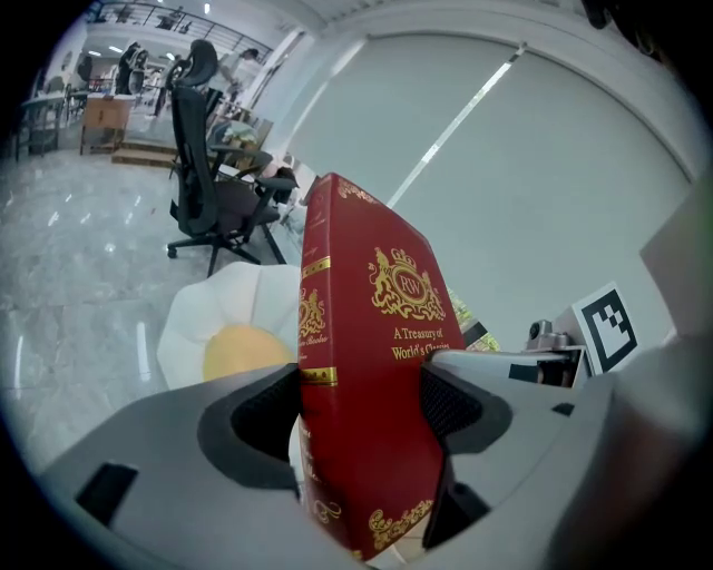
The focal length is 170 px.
Q: Estimate how far the point at (370, 220) lies from the point at (277, 138) in the physical scene. Roughly is fine. Reply in plain English.
A: Straight-line distance, the point at (277, 138) to the point at (370, 220): 2.36 m.
Q: Looking at this photo, would you say the point at (430, 141) is nearer to the camera than the point at (222, 279)?
A: no
Q: Quick one: the point at (285, 168) nearer the lens than the point at (401, 239)?
A: no
Q: i need the depth for the point at (507, 318)
Roughly is fine. Reply in plain English.
A: As far as I can tell, the point at (507, 318) is 0.61 m from the camera.
Q: I want to know how far the point at (277, 138) is from the camera. Roughly is fine. Reply in plain English.
A: As far as I can tell, the point at (277, 138) is 1.50 m from the camera.
Q: What's the distance to the point at (370, 220) from the camera position? Roughly is fine. Reply in plain English.
A: The point at (370, 220) has a depth from the camera of 0.11 m.
Q: Length of the straight line joining the point at (222, 279) and the point at (430, 141)? Roughly is fine. Reply in plain English.
A: The distance separating the point at (222, 279) and the point at (430, 141) is roughly 1.26 m.
